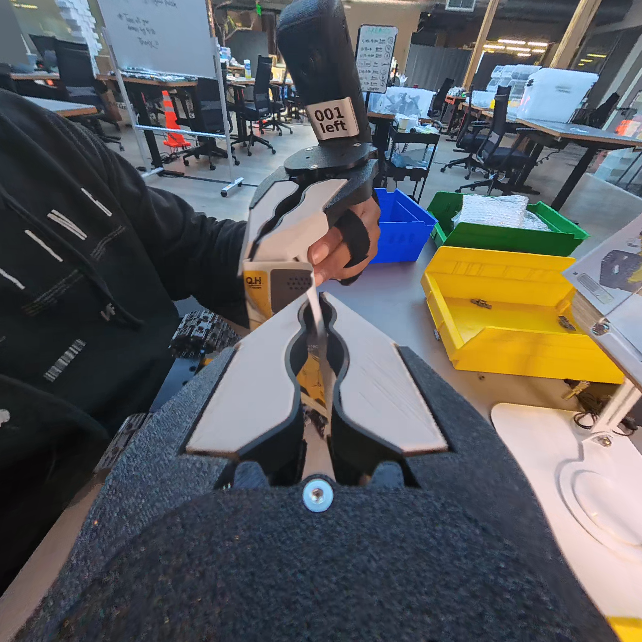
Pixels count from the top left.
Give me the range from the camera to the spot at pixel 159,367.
About 31.9 cm

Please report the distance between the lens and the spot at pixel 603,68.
About 455.2 cm

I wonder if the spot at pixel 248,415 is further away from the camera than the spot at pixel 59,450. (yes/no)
No

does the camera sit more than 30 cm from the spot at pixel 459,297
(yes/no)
Yes

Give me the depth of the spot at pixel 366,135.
About 22.8 cm

